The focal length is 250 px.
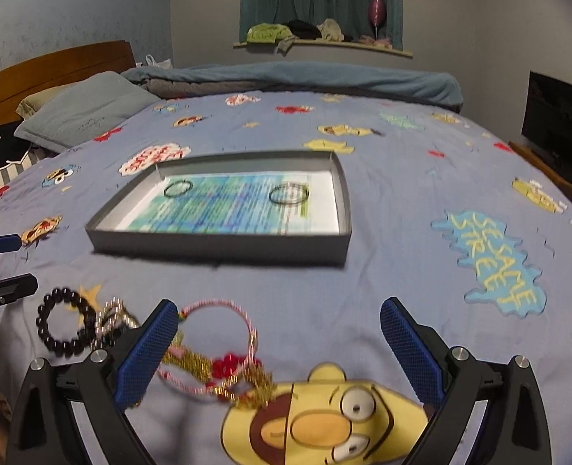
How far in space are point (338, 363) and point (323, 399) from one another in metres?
0.026

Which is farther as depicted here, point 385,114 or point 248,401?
point 385,114

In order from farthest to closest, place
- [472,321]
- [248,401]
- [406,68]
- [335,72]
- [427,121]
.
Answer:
[406,68]
[335,72]
[427,121]
[472,321]
[248,401]

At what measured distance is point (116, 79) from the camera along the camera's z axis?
925 millimetres

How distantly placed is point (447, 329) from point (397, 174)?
26.5 cm

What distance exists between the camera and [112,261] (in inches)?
9.09

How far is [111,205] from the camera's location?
28.3 centimetres

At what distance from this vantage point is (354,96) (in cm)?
99.3

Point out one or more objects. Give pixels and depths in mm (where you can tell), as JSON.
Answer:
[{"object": "TV", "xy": [568, 115]}, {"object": "blanket", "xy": [300, 76], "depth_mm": 1033}, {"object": "pillow", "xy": [87, 107], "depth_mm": 716}, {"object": "pink bangle", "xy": [214, 345]}]

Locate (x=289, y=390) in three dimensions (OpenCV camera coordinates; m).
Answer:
(0.003, 0.100, 0.138)

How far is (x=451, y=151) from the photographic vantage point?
45.7cm

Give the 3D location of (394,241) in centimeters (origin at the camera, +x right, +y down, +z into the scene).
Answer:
(10.9, 0.9, 23.8)

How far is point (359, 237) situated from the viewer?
0.800 feet

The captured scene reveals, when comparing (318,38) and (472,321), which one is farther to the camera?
(318,38)

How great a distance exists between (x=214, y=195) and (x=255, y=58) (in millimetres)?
2216

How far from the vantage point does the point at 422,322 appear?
0.537 feet

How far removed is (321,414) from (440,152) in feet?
1.739

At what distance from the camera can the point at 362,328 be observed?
0.524ft
